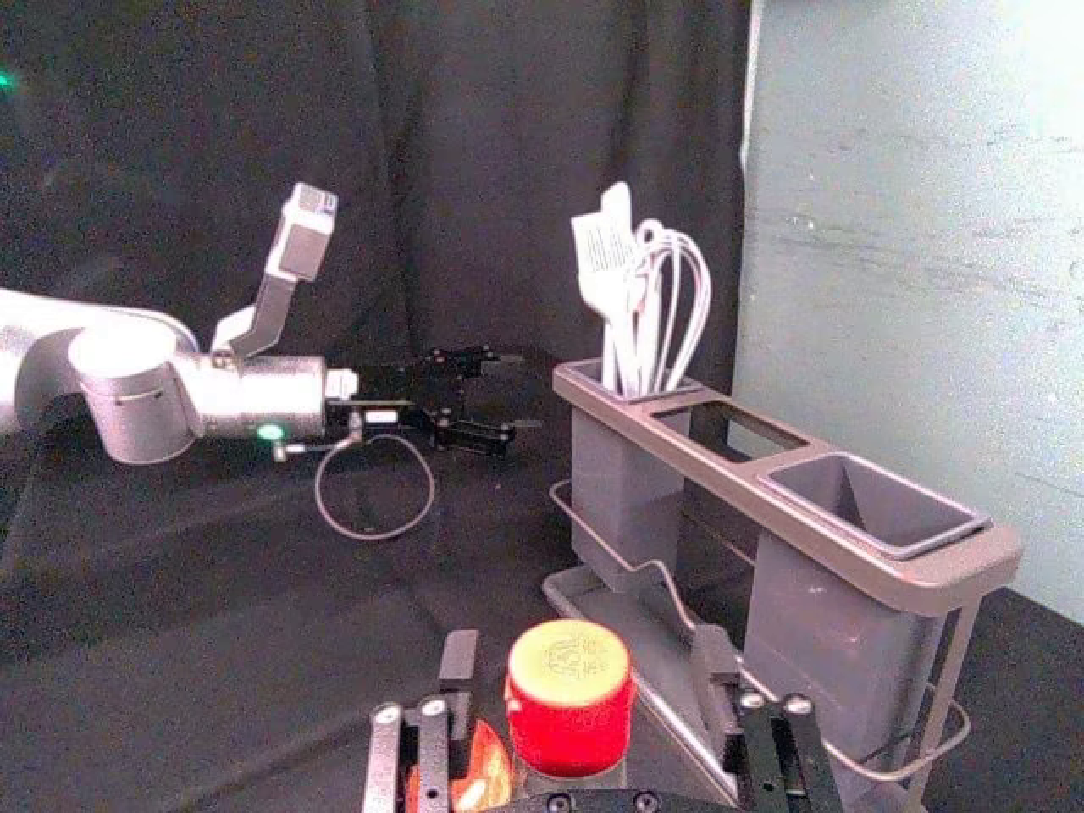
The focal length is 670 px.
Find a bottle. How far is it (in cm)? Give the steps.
Location: (569, 690)
Edges: (507, 711), (632, 701)
Size in the image = sqrt((632 - 507)**2 + (711 - 701)**2) = 125 px
Actual size ~ 2.9 cm
Depth = focal length * actual size / size in the image = 670 * 2.9 / 125 = 15.5 cm
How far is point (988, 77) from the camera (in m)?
0.67
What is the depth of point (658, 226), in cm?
36.5
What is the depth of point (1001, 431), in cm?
72.7
